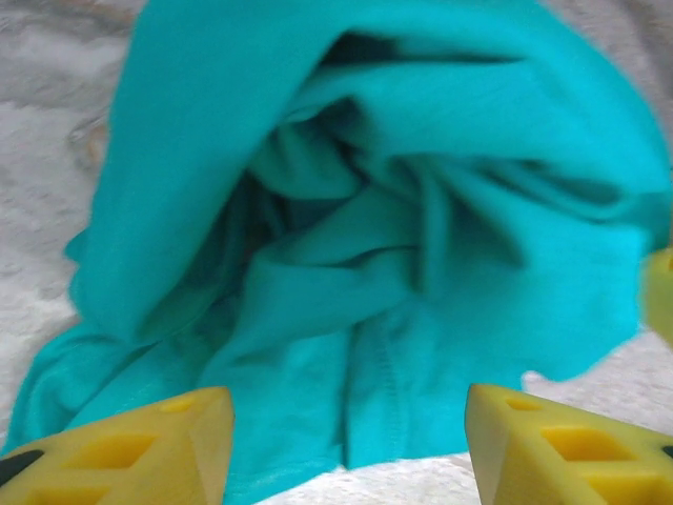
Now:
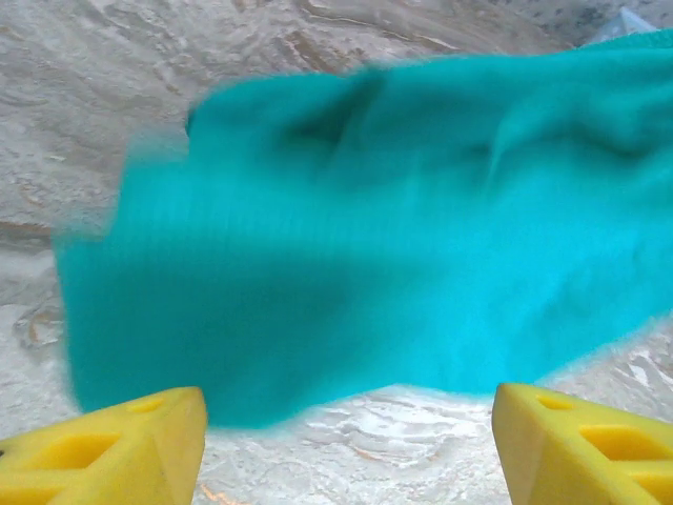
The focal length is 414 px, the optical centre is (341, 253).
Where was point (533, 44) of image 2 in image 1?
out of view
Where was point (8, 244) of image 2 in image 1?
[53, 22]
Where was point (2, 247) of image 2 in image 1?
[45, 25]
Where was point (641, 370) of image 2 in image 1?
out of view
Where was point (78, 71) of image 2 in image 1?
out of view
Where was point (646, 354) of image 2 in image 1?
out of view
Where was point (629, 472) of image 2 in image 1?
on the gripper
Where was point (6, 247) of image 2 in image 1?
[50, 26]
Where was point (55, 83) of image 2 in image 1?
out of view
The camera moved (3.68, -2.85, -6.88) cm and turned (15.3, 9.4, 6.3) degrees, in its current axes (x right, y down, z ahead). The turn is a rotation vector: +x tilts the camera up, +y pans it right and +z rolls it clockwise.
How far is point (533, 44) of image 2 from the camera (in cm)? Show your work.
Match in image 1: out of view, so can't triangulate
Estimated depth ≈ 58.3 cm
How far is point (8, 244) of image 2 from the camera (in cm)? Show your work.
Match in image 1: (53, 22)
Lens distortion: small
Corrected for the turn = (53, 22) rotated by (-15.3, -9.4, -6.3) degrees = (-43, 166)
Parallax in y = 166 - 244 = -78 px
Pixels from centre = 166 - 253 = -87 px
Depth = (focal length × move down - pixels from centre × move ahead) / parallax = (414 × (-2.85) - (-87) × (-6.88)) / (-78) = (-1179.9 - 598.56) / (-78) = -1778.46 / (-78) = 22.8 cm
